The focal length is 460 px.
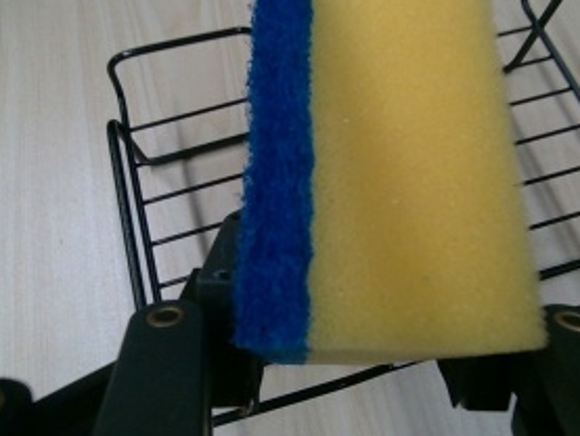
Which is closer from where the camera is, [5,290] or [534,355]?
[534,355]

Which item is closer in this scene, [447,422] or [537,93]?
[447,422]

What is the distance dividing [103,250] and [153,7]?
5.80 inches

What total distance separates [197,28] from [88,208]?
0.388 ft

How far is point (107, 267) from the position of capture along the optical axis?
0.705 feet

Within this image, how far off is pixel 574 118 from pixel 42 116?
27.8cm

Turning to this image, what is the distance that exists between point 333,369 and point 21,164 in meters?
0.186

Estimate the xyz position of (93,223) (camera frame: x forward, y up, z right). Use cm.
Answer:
(22.2, -0.2, -9.5)

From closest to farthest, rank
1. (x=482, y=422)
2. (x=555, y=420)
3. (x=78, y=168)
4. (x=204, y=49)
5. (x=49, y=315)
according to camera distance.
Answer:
(x=555, y=420) → (x=482, y=422) → (x=49, y=315) → (x=78, y=168) → (x=204, y=49)

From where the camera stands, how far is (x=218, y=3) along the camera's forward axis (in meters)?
0.263

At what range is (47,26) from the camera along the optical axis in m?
0.264

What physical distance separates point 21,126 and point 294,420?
20.3 cm

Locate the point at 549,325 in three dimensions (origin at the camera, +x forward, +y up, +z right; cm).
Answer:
(7.0, -1.7, 4.0)

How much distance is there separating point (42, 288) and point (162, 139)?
0.091 m

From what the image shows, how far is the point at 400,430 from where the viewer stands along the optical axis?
0.186 meters

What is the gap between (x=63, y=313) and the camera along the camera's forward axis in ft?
0.685

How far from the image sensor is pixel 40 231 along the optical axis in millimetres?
222

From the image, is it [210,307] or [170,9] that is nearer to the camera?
[210,307]

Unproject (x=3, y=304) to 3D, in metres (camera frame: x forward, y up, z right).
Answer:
(0.212, -0.040, -0.132)

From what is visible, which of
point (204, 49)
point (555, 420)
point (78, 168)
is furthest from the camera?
point (204, 49)

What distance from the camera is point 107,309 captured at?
0.208 metres

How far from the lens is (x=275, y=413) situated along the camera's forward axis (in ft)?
0.625

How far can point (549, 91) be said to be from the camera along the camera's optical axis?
233 mm
